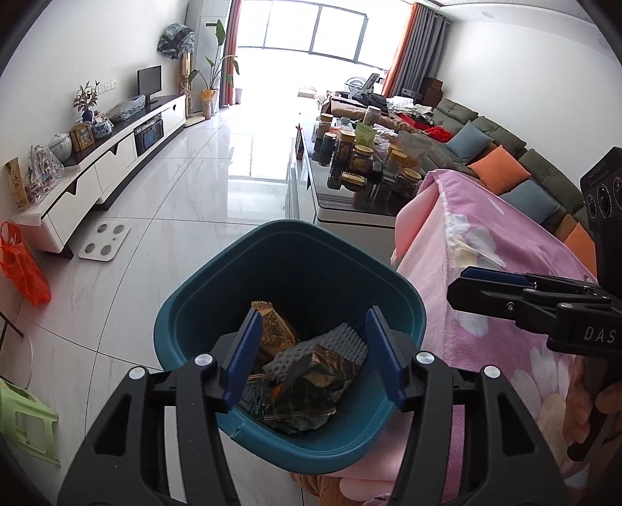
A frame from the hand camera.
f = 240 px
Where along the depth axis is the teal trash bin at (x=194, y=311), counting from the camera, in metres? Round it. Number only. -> 0.19
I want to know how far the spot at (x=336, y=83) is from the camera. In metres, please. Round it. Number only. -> 3.80
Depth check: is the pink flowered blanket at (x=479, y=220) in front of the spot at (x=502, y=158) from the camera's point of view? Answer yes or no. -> Yes.
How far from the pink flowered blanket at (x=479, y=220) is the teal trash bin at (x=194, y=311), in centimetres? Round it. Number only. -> 31
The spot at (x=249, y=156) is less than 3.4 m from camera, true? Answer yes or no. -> Yes.
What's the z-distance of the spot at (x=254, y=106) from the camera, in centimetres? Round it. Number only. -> 306
